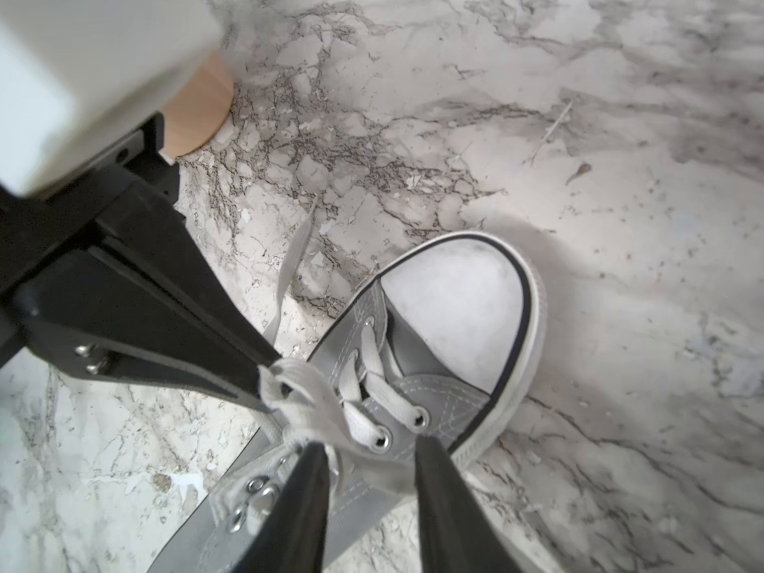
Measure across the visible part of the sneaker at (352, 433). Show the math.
Physical span: about 6.4 cm
Edges: (289, 359), (405, 496)
Span in pixels = sqrt((405 - 289)^2 + (496 - 359)^2) = 180 px
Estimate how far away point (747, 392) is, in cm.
12.9
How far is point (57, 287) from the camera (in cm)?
8.3
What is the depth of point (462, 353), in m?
0.13
